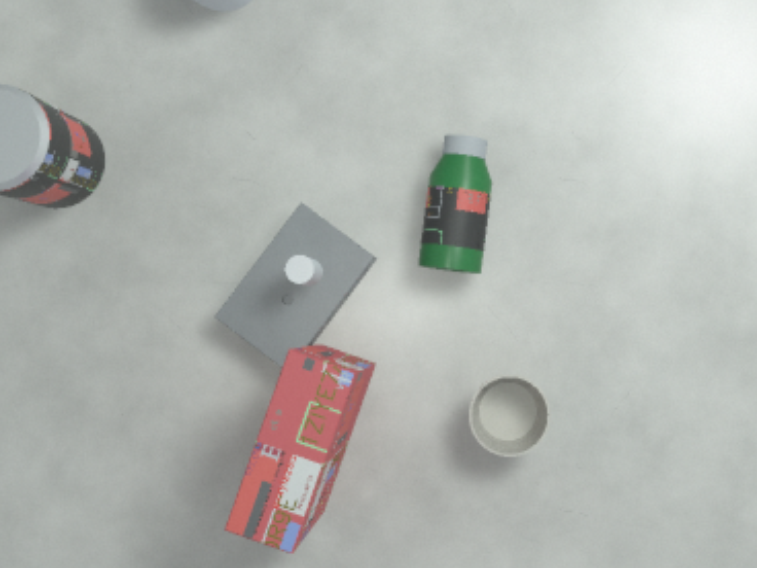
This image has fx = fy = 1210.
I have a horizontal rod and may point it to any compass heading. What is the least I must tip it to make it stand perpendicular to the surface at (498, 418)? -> 90°
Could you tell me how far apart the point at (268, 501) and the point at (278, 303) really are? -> 170 mm
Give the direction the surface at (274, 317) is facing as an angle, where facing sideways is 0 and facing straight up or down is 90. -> 90°
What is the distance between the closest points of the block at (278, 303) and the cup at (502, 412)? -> 110 mm
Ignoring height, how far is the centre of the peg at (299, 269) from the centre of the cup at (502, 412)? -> 165 mm
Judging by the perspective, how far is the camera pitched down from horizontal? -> 85°
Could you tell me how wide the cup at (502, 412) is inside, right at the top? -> 50 mm
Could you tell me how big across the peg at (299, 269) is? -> 18 mm
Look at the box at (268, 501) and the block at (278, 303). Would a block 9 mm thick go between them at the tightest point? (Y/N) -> N
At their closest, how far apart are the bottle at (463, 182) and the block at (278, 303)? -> 30 mm
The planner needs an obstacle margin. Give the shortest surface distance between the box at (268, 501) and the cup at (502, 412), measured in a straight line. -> 70 mm
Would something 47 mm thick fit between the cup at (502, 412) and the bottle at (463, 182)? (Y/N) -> Y
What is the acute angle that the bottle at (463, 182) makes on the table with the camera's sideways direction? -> 83°
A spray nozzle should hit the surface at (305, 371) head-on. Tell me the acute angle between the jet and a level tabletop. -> 89°
